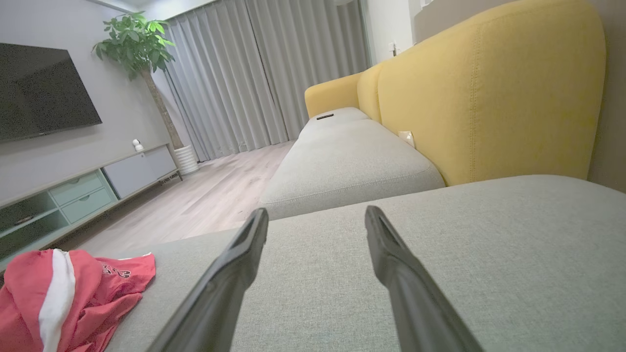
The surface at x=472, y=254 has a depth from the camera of 0.3 metres.
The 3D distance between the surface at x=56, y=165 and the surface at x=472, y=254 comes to 2.9 metres.
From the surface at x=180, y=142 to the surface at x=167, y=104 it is 0.7 metres.
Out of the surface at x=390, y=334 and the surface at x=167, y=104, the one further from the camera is the surface at x=167, y=104.
